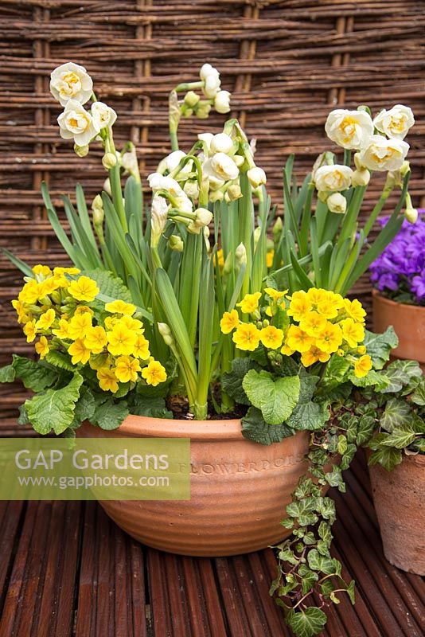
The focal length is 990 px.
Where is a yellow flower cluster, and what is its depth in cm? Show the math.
Position in the image: (85, 327)
Edges: (25, 284), (163, 381)
Span in pixels = sqrt((163 - 25)^2 + (381 - 284)^2) = 169 px
Physical span ≈ 21.8 cm
Distance from the camera = focal length * physical span / span in pixels = 990 * 21.8 / 169 = 127.7 cm
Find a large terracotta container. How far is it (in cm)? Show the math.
Position in the image: (213, 489)
Edges: (100, 503), (296, 484)
Span in pixels = sqrt((296 - 100)^2 + (503 - 484)^2) = 197 px
Physical span ≈ 25.6 cm
Distance from the camera = focal length * physical span / span in pixels = 990 * 25.6 / 197 = 128.6 cm
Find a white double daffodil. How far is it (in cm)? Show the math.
Position in the image: (77, 123)
Edges: (65, 106), (90, 141)
Span in pixels = sqrt((90 - 65)^2 + (141 - 106)^2) = 43 px
Physical span ≈ 5.5 cm
Distance from the camera = focal length * physical span / span in pixels = 990 * 5.5 / 43 = 126.6 cm
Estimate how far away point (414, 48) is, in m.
1.63
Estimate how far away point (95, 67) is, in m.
1.59
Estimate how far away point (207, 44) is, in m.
1.61
